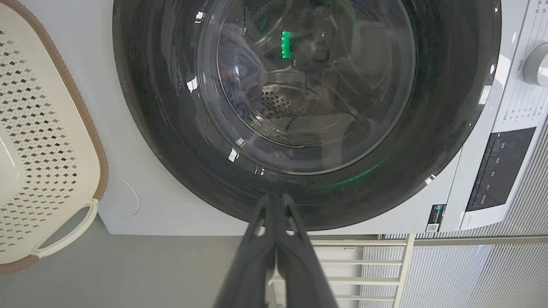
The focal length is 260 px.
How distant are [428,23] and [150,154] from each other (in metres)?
0.428

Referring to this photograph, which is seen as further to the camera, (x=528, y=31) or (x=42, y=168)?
(x=42, y=168)

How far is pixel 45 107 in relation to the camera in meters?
0.363

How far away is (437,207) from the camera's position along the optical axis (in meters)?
0.407

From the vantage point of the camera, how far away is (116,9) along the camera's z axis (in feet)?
0.966

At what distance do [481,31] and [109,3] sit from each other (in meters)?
0.431

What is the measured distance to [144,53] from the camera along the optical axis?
31.4 centimetres

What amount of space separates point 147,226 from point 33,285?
0.188 m

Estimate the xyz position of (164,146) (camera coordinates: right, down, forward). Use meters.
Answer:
(-0.155, -0.010, 0.372)

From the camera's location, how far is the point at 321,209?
1.295 feet

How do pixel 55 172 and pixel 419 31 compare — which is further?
pixel 55 172

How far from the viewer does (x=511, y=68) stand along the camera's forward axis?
11.76 inches

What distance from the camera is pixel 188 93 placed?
35.0 centimetres

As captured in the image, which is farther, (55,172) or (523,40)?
(55,172)

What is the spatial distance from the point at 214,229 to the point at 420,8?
1.524ft

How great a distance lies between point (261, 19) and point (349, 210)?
297 millimetres

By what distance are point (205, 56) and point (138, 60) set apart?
0.266 ft

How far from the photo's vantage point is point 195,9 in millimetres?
306

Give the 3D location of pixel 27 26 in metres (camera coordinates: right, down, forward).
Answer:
(-0.292, -0.151, 0.301)

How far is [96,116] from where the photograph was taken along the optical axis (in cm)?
40.4

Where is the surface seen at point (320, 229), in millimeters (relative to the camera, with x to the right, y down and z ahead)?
(72, 118, 401)
